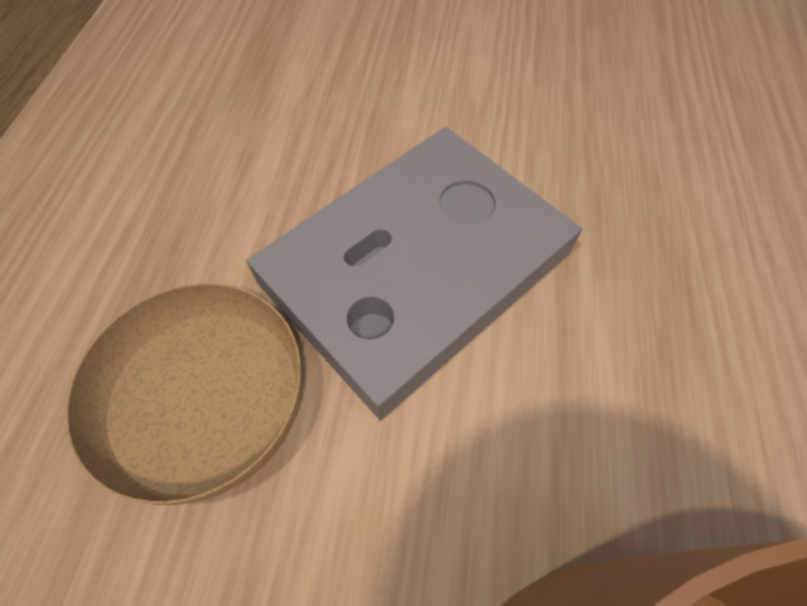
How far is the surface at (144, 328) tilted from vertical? approximately 20 degrees
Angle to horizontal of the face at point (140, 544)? approximately 0 degrees
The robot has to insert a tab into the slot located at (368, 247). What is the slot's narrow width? approximately 0.6 in
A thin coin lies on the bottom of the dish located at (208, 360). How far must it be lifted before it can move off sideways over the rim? approximately 1.0 in
